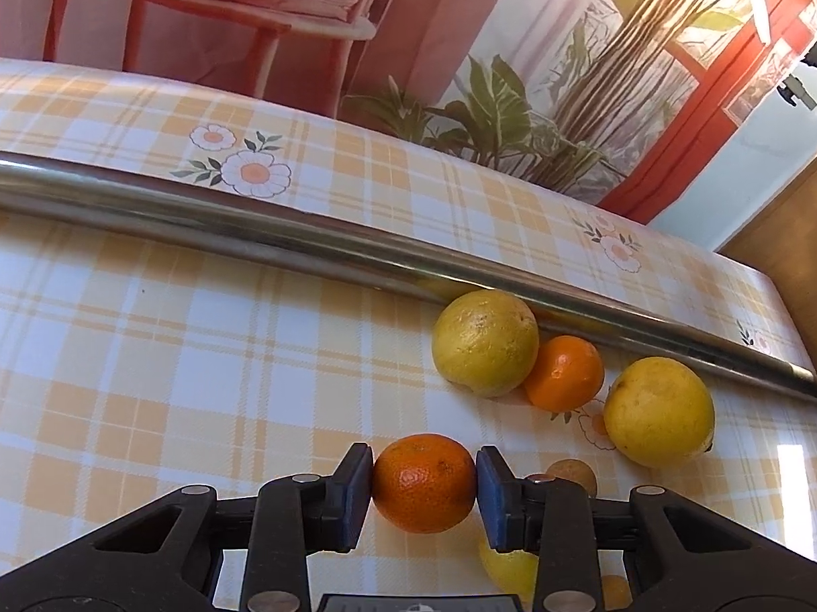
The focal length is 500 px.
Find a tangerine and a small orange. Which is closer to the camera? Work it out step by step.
Tangerine: pixel (424, 482), depth ≈ 12.7 cm
Small orange: pixel (564, 371), depth ≈ 24.6 cm
Comparison: 12.7 < 24.6
Closer: tangerine
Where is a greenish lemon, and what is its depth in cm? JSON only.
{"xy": [485, 343], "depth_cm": 22.7}
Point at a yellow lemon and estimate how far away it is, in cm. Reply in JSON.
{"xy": [659, 411], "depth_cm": 23.3}
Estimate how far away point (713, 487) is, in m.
0.29
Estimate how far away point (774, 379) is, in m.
0.37
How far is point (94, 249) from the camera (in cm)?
20.4
